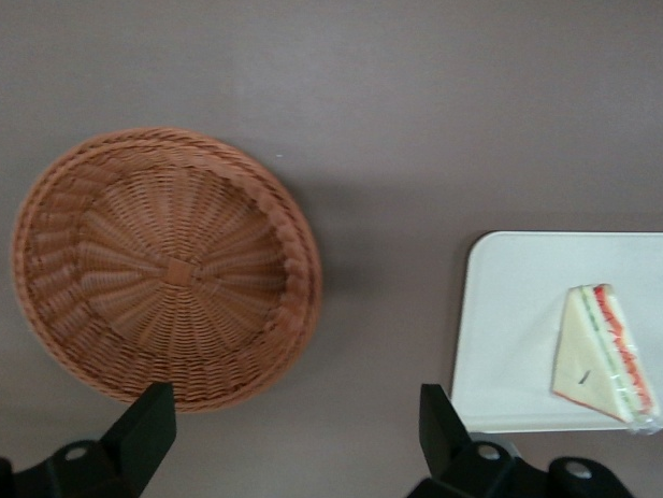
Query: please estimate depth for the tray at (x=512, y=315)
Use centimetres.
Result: around 49.1cm
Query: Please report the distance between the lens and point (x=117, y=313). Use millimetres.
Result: around 453mm
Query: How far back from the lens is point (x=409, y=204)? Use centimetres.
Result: around 45.0cm
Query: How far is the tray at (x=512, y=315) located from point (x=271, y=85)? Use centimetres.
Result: around 37.2cm
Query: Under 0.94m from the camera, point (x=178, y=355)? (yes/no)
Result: yes
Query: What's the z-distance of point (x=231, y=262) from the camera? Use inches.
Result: around 17.4in
